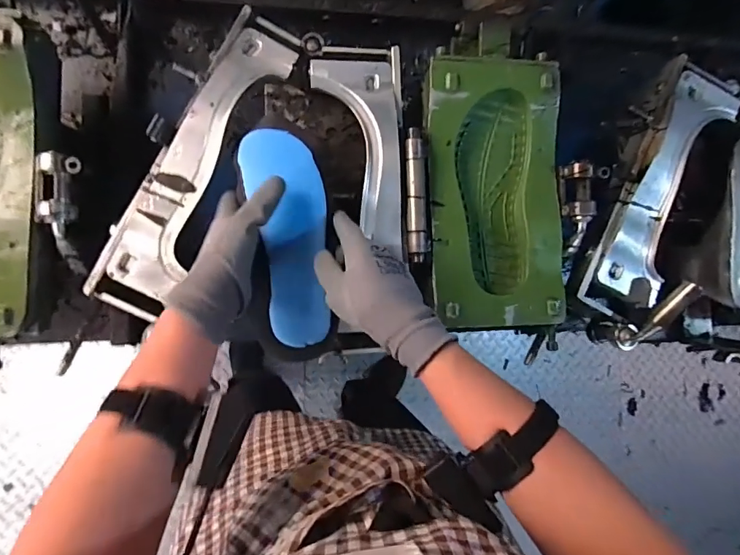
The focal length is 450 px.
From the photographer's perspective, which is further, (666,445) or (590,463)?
(666,445)

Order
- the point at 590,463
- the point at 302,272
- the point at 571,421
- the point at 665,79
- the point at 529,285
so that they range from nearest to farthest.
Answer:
the point at 590,463
the point at 302,272
the point at 529,285
the point at 665,79
the point at 571,421

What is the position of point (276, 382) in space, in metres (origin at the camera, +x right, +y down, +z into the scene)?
(-0.212, 0.236, 1.040)

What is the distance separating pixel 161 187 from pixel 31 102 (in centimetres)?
15.6

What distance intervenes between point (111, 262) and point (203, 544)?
0.301 metres

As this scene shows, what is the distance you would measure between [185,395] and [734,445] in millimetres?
1991

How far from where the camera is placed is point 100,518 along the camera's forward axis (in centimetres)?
29.8

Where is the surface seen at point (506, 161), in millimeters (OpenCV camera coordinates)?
(184, -156, 599)

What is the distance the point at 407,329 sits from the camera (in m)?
0.397

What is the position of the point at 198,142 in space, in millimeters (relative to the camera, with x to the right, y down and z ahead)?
(-189, -150, 495)

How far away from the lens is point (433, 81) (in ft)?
1.767

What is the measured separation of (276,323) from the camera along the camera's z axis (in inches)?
19.65

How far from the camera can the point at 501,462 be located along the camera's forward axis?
357mm

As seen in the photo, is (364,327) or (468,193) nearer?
(364,327)

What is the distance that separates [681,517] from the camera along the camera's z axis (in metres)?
1.705

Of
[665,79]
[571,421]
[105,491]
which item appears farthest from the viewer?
[571,421]

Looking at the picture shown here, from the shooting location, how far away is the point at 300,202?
19.40 inches

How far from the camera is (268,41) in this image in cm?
52.2

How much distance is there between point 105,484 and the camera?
0.309 metres

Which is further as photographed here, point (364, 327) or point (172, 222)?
point (172, 222)

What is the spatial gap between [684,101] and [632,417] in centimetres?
126.8

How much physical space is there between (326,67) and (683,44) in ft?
2.135

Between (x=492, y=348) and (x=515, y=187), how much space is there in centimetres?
91.8
